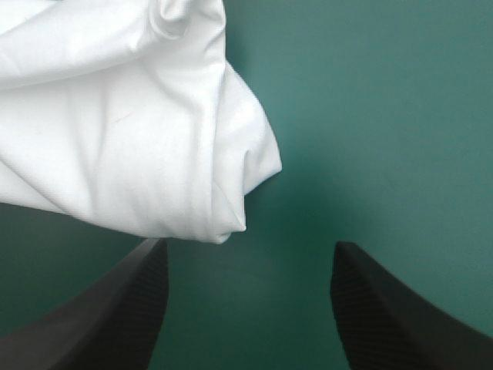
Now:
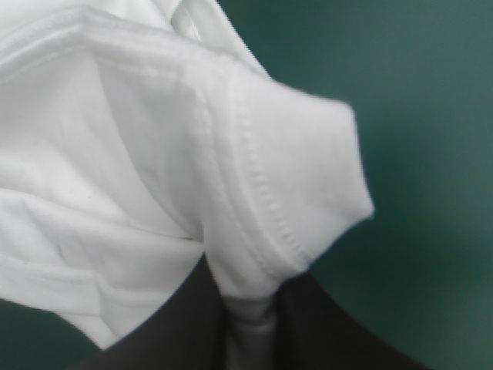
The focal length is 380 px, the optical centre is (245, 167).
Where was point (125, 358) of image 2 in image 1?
on the gripper
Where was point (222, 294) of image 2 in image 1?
on the gripper
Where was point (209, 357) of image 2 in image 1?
on the gripper
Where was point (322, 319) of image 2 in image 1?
on the gripper
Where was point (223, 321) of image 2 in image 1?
on the gripper
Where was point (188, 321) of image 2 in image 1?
on the gripper
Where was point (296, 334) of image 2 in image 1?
on the gripper
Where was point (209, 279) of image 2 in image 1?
on the gripper
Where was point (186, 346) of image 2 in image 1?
on the gripper
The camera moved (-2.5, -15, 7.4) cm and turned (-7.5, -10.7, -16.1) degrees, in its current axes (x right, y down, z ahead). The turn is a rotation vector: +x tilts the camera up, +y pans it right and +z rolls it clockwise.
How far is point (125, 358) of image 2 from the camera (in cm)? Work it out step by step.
Same point in image 1: it moves with the camera, so can't triangulate
Depth ~ 6.1 cm
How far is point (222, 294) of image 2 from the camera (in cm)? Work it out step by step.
Same point in image 1: it moves with the camera, so can't triangulate
Depth ~ 8.9 cm
